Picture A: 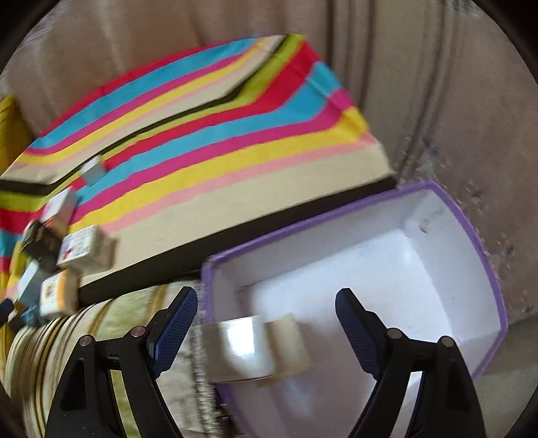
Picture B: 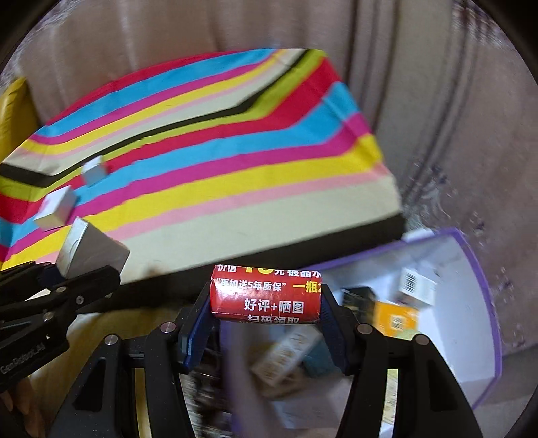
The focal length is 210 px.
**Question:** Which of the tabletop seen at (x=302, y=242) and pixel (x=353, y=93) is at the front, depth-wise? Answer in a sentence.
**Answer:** Between pixel (x=353, y=93) and the tabletop seen at (x=302, y=242), the nearer to the camera turns out to be the tabletop seen at (x=302, y=242).

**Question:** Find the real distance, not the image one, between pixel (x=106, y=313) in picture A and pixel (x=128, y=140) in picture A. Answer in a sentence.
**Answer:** Measured in 3D, the distance from pixel (x=106, y=313) in picture A to pixel (x=128, y=140) in picture A is 0.392 meters.

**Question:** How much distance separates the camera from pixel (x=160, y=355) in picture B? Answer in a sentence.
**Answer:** Pixel (x=160, y=355) in picture B is at a depth of 0.058 meters.

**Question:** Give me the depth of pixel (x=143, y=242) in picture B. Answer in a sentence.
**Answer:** In camera coordinates, pixel (x=143, y=242) in picture B has a depth of 0.205 meters.

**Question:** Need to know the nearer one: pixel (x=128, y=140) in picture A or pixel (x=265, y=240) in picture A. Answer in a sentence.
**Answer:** Between pixel (x=265, y=240) in picture A and pixel (x=128, y=140) in picture A, the nearer to the camera turns out to be pixel (x=265, y=240) in picture A.

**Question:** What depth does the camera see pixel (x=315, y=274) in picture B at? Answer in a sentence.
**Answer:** The camera sees pixel (x=315, y=274) in picture B at a depth of 0.103 meters.

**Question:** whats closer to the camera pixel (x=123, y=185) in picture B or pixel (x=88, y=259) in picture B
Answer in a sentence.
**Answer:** When pixel (x=123, y=185) in picture B and pixel (x=88, y=259) in picture B are compared by distance to the camera, the closer is pixel (x=88, y=259) in picture B.

